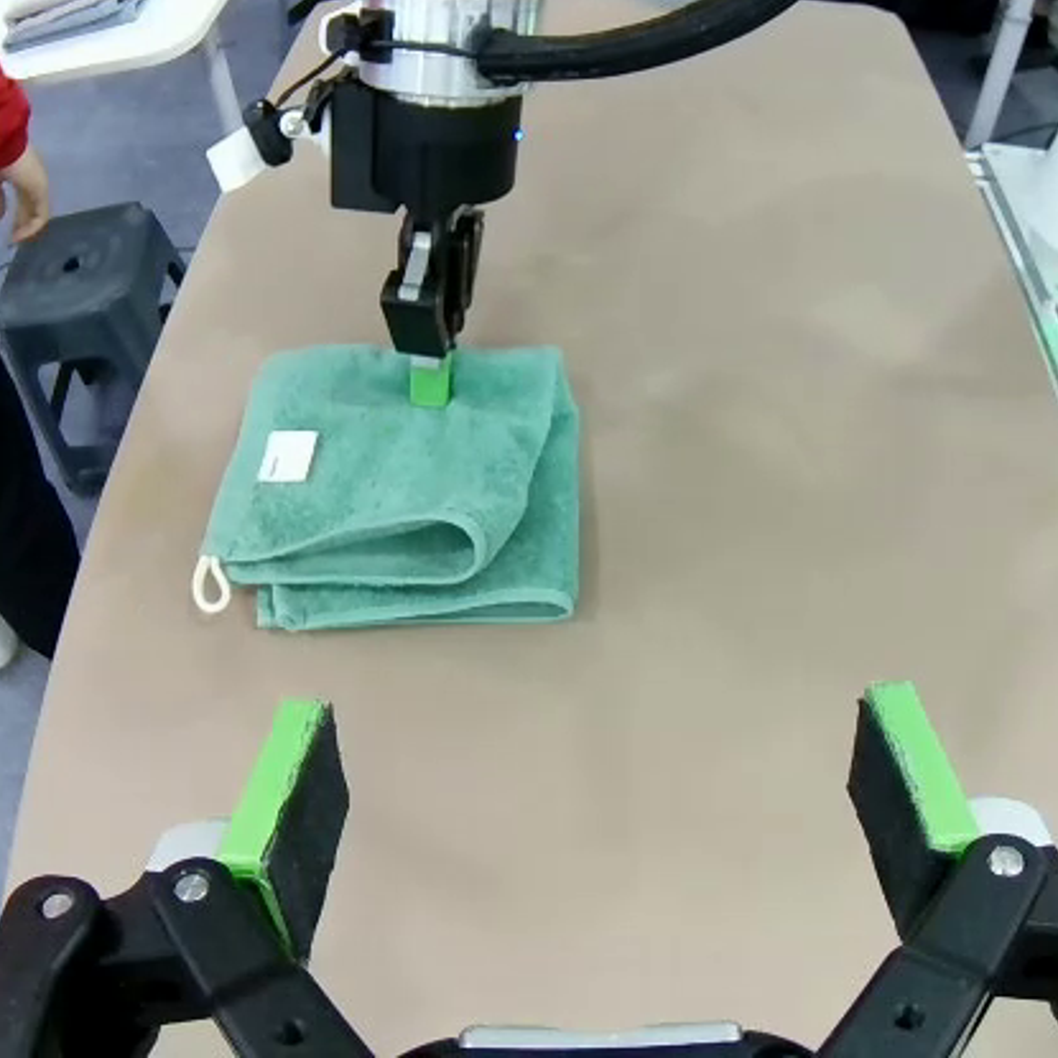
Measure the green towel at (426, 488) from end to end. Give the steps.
Real size: about 20.1 cm
Edges: (220, 488), (577, 488)
Apparent size = 577 - 220 = 357 px
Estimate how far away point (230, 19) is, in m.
2.495
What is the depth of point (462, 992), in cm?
36.3
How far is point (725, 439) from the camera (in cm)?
53.6
